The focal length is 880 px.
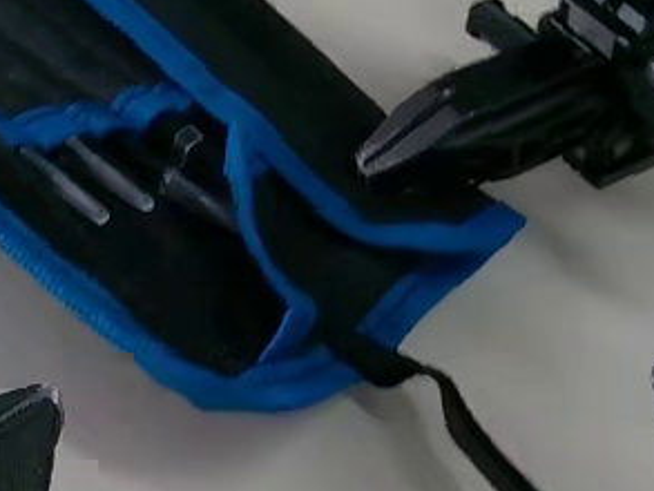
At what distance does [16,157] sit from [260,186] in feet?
0.19

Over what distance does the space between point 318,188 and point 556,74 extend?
0.08 meters

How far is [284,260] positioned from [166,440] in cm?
5.8

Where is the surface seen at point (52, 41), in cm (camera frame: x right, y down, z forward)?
(-7.4, -5.5, 23.8)

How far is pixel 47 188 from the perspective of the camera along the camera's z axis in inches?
7.65

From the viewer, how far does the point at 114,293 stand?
7.02 inches

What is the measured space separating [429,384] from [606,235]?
104mm

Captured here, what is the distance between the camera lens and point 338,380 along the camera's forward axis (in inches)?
7.61

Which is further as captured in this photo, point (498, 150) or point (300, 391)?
point (498, 150)

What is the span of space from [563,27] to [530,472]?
138mm

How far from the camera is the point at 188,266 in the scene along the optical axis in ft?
0.66

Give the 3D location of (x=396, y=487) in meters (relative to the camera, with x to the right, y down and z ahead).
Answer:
(0.014, 0.051, 0.182)

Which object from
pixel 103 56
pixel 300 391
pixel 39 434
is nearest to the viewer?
pixel 39 434

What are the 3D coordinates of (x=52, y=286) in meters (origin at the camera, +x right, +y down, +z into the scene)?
(-0.054, 0.008, 0.171)

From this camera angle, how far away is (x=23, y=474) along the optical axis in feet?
0.28

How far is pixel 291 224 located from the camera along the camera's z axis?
0.22 meters

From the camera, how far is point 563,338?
23.7cm

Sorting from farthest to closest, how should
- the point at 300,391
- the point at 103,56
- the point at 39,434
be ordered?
the point at 103,56 > the point at 300,391 > the point at 39,434

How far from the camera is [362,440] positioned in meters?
0.19

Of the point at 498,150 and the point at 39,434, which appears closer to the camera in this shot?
the point at 39,434

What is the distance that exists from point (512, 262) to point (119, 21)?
0.419 feet

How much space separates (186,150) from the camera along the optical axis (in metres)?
0.22
